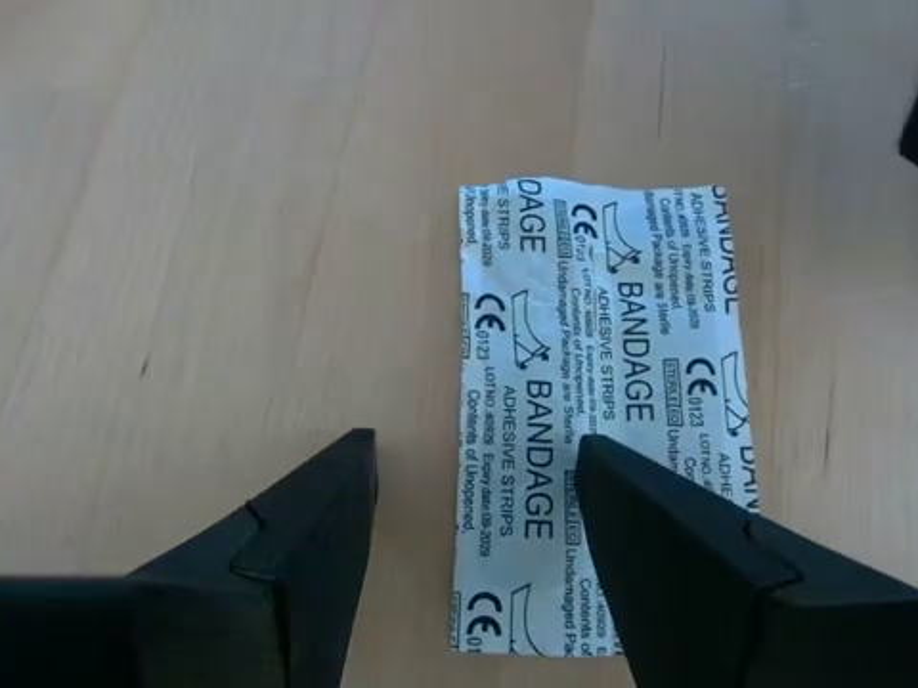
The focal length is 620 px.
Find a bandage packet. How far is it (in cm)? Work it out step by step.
Location: (605, 413)
Edges: (460, 414), (749, 421)
Span in pixels = sqrt((749 - 460)^2 + (421 - 414)^2) = 289 px
Actual span ≈ 4.8 cm
Depth = focal length * actual span / span in pixels = 620 * 4.8 / 289 = 10.3 cm
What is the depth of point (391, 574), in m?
0.091
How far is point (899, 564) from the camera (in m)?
0.102
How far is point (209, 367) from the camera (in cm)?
9.6
